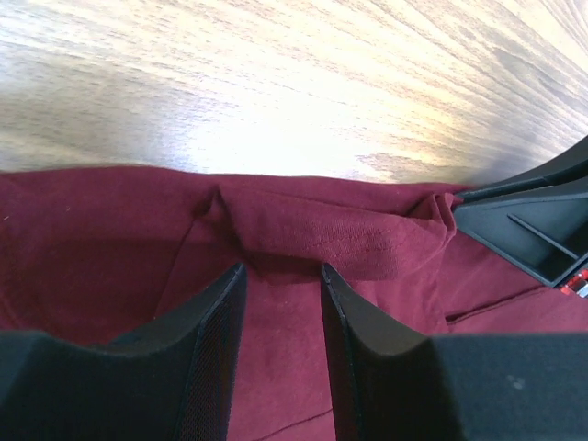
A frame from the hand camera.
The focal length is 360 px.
Q: Report the depth value at the point at [8, 283].
A: 11.1 centimeters.
Q: Report the depth value at the point at [486, 98].
A: 25.0 centimeters.
Q: Report the depth value at the point at [149, 96].
A: 13.1 centimeters.
Q: Report the depth value at the t-shirt at [119, 248].
A: 12.8 centimeters.
Q: Report the depth value at the point at [452, 262].
A: 25.8 centimeters.
